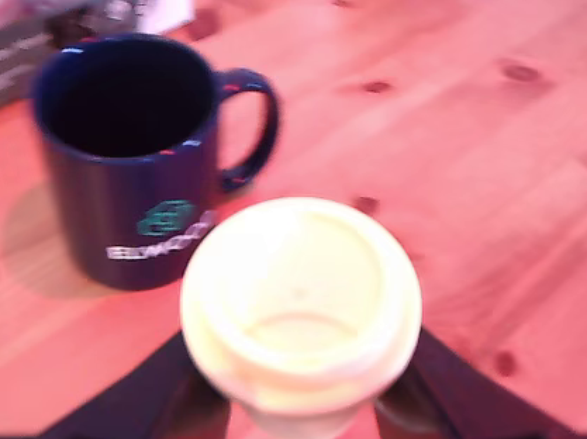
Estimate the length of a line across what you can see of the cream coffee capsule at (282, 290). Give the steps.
Real size ≈ 3.4 cm
Edges: (218, 226), (382, 390)
Size in the image = √((382 − 218)² + (390 − 226)²) = 232 px
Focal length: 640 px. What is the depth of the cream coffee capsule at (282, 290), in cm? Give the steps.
Distance from the camera = focal length × real size / size in the image = 640 × 3.4 / 232 = 9.4 cm
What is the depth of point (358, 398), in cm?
8.7
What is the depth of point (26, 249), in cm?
32.7
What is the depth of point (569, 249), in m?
0.355
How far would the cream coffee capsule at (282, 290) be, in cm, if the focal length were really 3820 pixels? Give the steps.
Distance from the camera = focal length × real size / size in the image = 3820 × 3.4 / 232 = 56.0 cm
